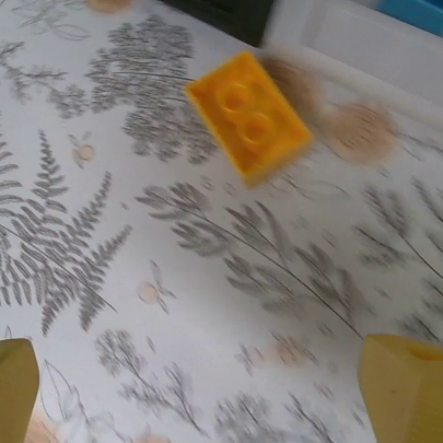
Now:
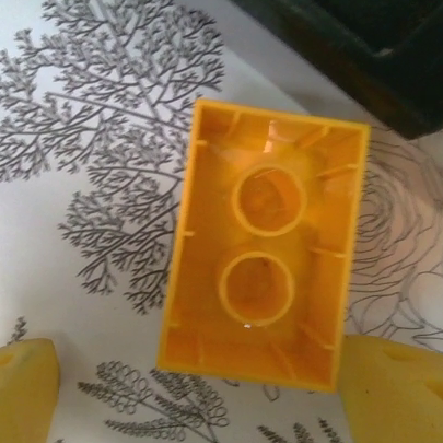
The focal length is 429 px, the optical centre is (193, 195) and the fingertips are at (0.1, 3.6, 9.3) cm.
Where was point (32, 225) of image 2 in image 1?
[110, 130]
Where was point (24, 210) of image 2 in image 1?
[106, 124]
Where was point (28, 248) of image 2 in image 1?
[109, 140]
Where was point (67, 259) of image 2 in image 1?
[127, 142]
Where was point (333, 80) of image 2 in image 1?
[224, 32]
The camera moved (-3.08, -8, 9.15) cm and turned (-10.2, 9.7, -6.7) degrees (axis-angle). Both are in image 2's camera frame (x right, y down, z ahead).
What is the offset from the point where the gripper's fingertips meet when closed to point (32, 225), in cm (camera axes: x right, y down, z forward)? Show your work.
Same point in image 1: (110, 130)
Lens distortion: small
Without the rotation = (110, 130) rotated by (10.2, -9.7, 6.7) degrees = (39, 29)
Shift in y = 29 - 225 = -196 px
Pixels from centre = 29 - 195 = -166 px
Depth = (focal length * move down - pixels from centre * move ahead) / shift = (429 * (-8) - (-166) * 9.15) / (-196) = (-3432 - (-1518.9)) / (-196) = -1913.1 / (-196) = 9.8 cm
Right of the camera = (x - centre x) * depth / focal length = (32 - 193) * 9.8 / 429 = -3.7 cm
Down from the camera = (y - centre y) * depth / focal length = (225 - 195) * 9.8 / 429 = 0.7 cm
Offset = (right, down, depth) - fingertips = (-3.7, 0.7, 9.8) - (0.1, 3.6, 9.3) = (-3.8, -2.9, 0.5) cm
Would the fingertips close on that exact spot? no
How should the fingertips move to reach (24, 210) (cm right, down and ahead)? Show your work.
Same point in image 1: (106, 124)
Lens distortion: small
Without the rotation = (106, 124) rotated by (10.2, -9.7, 6.7) degrees = (35, 21)
Shift in y = 21 - 210 = -189 px
Pixels from centre = 21 - 195 = -174 px
Depth = (focal length * move down - pixels from centre * move ahead) / shift = (429 * (-8) - (-174) * 9.15) / (-189) = (-3432 - (-1592.1)) / (-189) = -1839.9 / (-189) = 9.7 cm
Right of the camera = (x - centre x) * depth / focal length = (24 - 193) * 9.7 / 429 = -3.8 cm
Down from the camera = (y - centre y) * depth / focal length = (210 - 195) * 9.7 / 429 = 0.3 cm
Offset = (right, down, depth) - fingertips = (-3.8, 0.3, 9.7) - (0.1, 3.6, 9.3) = (-3.9, -3.3, 0.4) cm
Would the fingertips close on that exact spot? no
